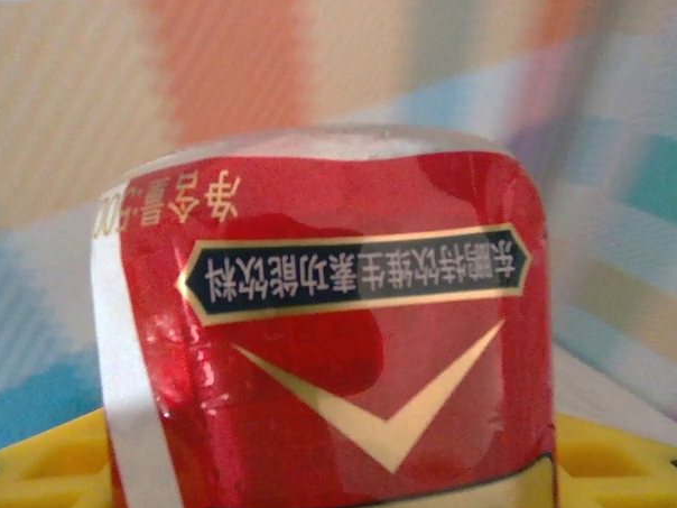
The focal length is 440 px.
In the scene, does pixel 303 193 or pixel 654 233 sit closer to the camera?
pixel 303 193

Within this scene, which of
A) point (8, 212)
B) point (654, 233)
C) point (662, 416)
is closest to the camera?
point (8, 212)

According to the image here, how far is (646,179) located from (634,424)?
321mm

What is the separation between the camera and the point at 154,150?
22.7 centimetres

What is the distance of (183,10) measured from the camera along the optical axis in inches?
8.05

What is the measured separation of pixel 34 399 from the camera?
0.812ft

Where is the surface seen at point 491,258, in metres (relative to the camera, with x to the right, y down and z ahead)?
(0.021, 0.001, 0.061)

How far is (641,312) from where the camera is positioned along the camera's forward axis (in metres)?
0.57

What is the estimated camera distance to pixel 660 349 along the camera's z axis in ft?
1.86

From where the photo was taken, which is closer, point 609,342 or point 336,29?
point 336,29

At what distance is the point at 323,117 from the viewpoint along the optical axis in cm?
29.6

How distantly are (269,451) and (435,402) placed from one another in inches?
0.86

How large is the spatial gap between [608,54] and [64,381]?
22.82 inches

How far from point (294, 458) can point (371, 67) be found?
0.967 ft

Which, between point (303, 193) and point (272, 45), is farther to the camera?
point (272, 45)

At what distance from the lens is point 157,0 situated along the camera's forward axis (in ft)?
0.64

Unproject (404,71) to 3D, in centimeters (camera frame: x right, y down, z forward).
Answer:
(4.9, -13.7, 32.8)

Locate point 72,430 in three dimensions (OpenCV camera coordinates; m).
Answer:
(-0.044, 0.029, 0.071)

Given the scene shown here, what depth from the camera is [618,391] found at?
2.031 ft

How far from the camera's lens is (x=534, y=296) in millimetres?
64

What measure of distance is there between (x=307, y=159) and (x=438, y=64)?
334 millimetres

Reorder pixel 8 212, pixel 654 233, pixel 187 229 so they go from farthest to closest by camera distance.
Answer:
pixel 654 233
pixel 8 212
pixel 187 229

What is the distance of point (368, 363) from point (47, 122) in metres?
0.20
